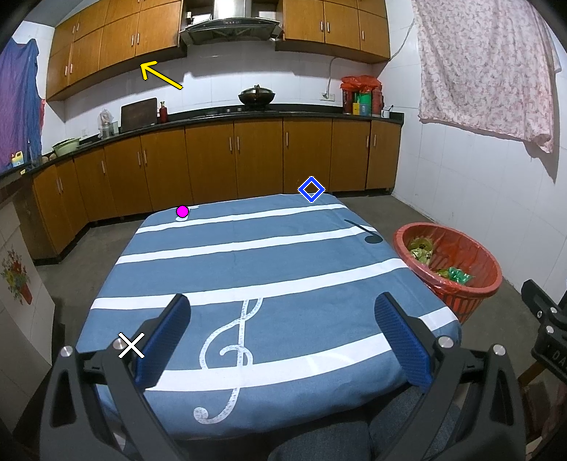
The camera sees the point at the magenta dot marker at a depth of 2 ft.
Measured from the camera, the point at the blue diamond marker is 6 ft away.
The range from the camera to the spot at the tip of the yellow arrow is 5 ft.
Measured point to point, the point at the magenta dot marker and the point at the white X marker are 2 ft apart.
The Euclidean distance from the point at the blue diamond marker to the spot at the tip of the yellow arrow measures 7 ft.
